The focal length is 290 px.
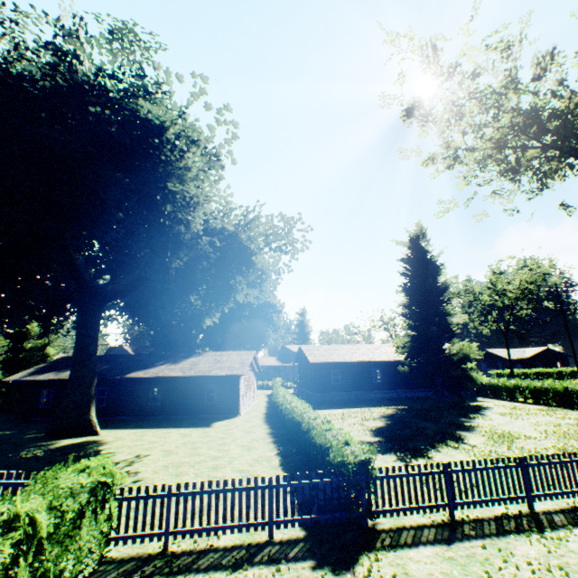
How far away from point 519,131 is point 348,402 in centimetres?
2835

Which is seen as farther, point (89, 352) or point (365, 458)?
point (89, 352)

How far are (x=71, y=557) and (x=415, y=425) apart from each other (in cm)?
1926

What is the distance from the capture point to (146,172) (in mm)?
15508

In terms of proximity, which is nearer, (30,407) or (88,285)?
(88,285)

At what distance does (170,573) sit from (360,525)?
475cm

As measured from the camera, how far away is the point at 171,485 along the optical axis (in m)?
7.25

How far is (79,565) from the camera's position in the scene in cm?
549

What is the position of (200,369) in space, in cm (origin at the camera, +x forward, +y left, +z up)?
(2617, 806, -732)

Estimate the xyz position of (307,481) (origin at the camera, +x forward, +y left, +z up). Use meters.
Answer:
(7.73, -0.50, -5.16)

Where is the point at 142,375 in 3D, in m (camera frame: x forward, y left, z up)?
(25.34, 12.87, -7.56)

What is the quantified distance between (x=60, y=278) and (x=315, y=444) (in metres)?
22.9

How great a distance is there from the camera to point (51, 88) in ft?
55.9

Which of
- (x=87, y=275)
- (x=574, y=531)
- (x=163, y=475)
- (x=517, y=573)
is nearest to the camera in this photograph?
(x=517, y=573)

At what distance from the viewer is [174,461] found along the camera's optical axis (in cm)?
1355

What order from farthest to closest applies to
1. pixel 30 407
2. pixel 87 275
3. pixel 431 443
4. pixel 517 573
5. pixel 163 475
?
pixel 30 407 → pixel 87 275 → pixel 431 443 → pixel 163 475 → pixel 517 573

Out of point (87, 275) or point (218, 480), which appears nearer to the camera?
point (218, 480)

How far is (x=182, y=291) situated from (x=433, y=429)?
1999cm

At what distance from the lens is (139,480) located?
11258 mm

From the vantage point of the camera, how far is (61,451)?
51.6 feet

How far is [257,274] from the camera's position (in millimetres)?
23234

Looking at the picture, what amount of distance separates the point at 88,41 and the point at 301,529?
74.0 ft

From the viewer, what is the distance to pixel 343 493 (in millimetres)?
7816
